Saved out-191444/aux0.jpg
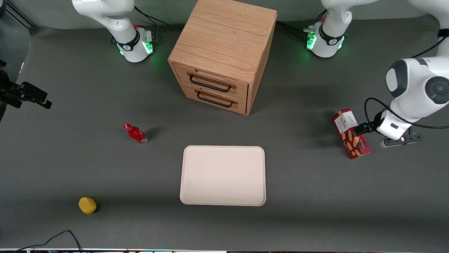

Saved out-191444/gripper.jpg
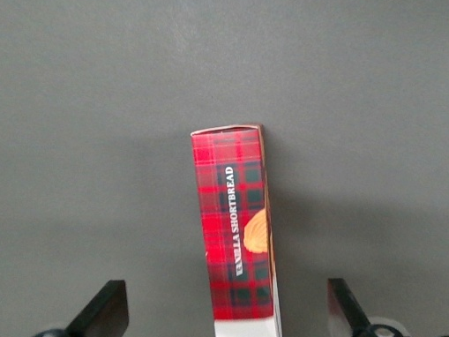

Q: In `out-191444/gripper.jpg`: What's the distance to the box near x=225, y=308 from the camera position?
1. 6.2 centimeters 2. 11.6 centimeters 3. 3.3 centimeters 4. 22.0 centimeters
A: 4.
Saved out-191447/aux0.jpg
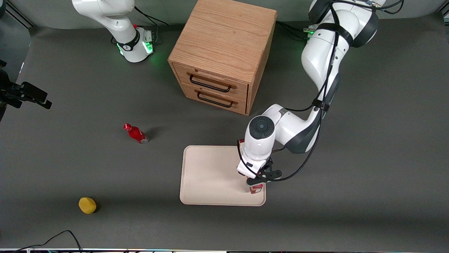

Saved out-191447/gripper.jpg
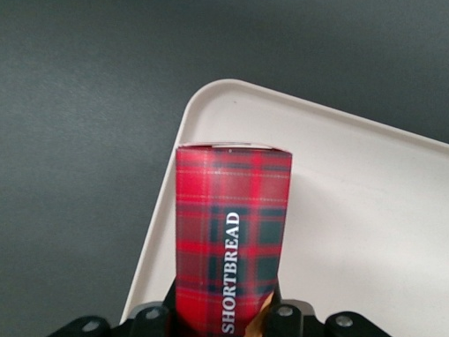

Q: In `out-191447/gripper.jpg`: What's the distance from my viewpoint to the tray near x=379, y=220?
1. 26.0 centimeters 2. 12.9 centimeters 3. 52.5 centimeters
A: 1.
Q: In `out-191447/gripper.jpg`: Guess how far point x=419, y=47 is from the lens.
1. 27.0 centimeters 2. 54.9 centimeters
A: 1.
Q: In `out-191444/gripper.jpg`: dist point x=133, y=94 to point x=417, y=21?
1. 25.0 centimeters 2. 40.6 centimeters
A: 1.
